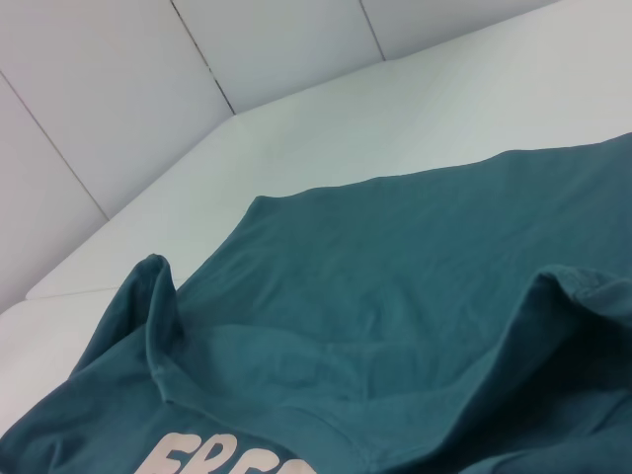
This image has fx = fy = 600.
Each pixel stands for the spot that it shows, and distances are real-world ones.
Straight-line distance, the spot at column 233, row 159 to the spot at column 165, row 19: 41.6 centimeters.
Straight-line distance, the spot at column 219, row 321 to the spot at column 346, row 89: 62.0 centimeters.
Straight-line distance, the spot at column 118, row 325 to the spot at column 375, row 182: 29.4 centimeters.
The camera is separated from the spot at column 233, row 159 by 99.8 centimeters.
